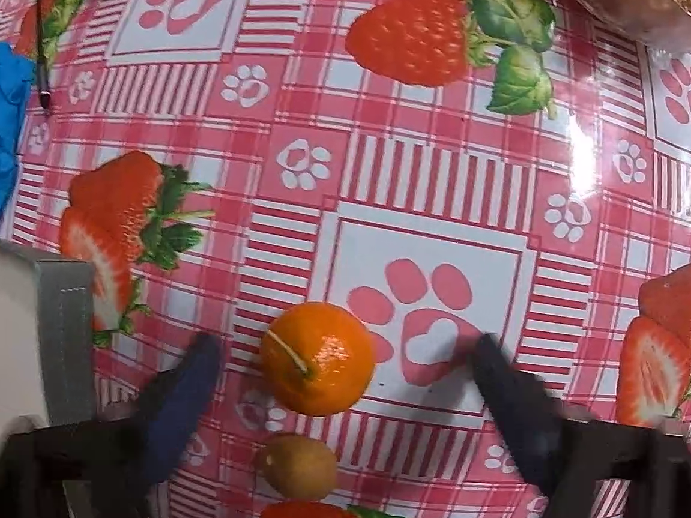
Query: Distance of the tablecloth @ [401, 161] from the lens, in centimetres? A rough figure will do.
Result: Roughly 12 cm
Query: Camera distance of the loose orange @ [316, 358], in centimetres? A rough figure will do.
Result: Roughly 9 cm
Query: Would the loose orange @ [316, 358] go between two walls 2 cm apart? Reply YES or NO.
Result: NO
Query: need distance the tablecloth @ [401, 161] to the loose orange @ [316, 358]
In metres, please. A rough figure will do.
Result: Roughly 0.07 m
